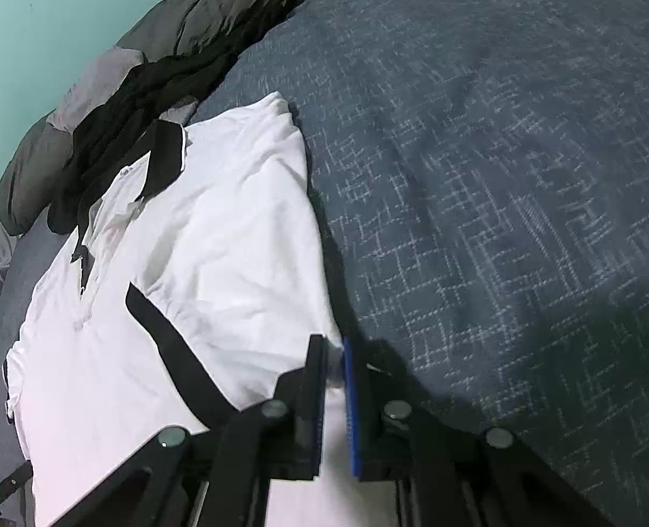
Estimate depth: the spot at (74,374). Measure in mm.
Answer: 212 millimeters
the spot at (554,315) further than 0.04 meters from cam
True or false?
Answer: true
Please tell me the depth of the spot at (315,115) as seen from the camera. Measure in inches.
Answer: 8.9 inches
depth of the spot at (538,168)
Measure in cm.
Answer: 12.4 centimeters
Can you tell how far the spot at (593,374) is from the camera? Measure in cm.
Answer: 7.9 centimeters
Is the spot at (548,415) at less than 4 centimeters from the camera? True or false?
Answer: false
